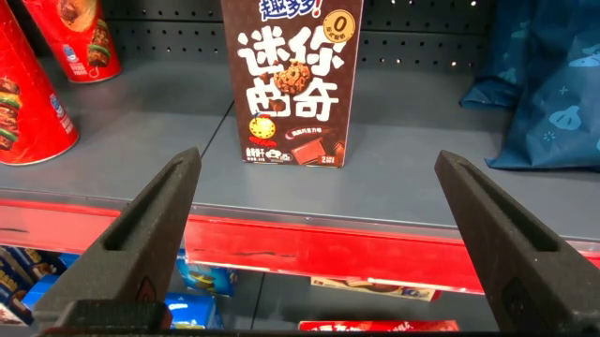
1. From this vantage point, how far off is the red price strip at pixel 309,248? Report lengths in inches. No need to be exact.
9 in
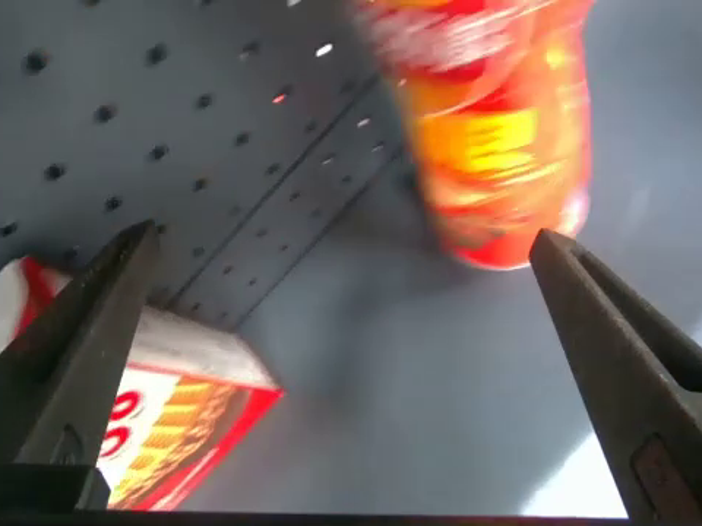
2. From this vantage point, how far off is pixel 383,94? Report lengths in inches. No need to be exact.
9 in
